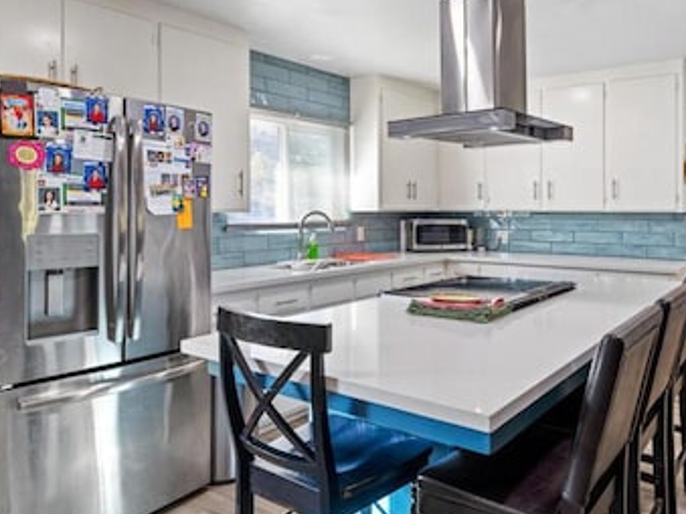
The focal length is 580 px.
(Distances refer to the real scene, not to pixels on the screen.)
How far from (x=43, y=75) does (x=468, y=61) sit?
6.12 ft

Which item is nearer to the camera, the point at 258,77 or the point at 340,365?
the point at 340,365

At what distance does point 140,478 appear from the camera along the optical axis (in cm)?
268

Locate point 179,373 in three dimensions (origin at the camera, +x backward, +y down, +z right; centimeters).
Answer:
(-278, 50, -68)

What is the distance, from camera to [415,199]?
4852 millimetres

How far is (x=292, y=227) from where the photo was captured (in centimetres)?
433

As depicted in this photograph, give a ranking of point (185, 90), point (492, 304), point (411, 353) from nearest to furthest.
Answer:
point (411, 353), point (492, 304), point (185, 90)

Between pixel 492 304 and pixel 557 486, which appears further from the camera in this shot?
pixel 492 304

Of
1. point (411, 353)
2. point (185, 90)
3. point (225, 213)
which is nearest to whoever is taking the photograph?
point (411, 353)

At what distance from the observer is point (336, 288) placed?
12.5 feet

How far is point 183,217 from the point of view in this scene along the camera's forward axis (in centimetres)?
272

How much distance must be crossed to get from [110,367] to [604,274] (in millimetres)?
3040

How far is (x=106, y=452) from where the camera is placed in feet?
8.45

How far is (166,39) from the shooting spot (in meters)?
3.19

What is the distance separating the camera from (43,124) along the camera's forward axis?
7.62 feet

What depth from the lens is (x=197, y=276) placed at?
2.80 metres

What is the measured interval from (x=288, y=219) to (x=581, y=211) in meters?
2.26

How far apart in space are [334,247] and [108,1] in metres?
2.29

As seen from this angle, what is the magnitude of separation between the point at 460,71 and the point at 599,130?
2.10m

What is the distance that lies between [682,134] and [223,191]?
3109mm

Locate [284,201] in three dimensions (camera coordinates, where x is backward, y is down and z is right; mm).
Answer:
(-4330, -415, -390)

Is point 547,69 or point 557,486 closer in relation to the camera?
point 557,486

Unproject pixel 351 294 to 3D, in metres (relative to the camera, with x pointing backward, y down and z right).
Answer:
(-3.92, 0.24, 0.08)
